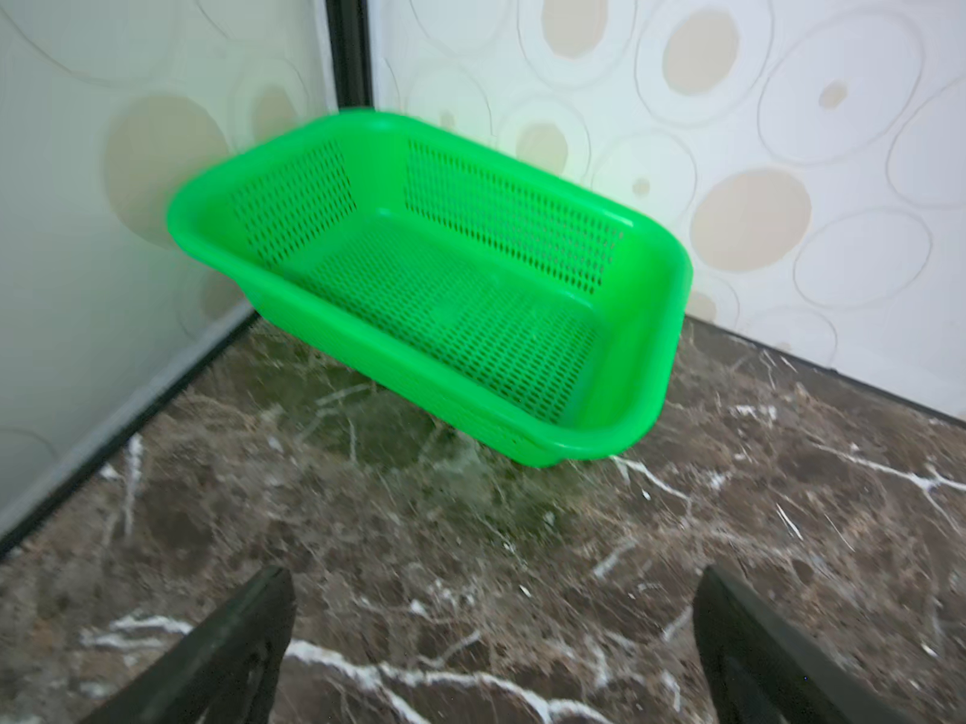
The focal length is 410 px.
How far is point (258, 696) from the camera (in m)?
0.084
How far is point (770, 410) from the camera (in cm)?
39.3
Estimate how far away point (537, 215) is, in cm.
41.2
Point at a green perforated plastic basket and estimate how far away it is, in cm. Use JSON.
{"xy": [494, 290], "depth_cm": 42.6}
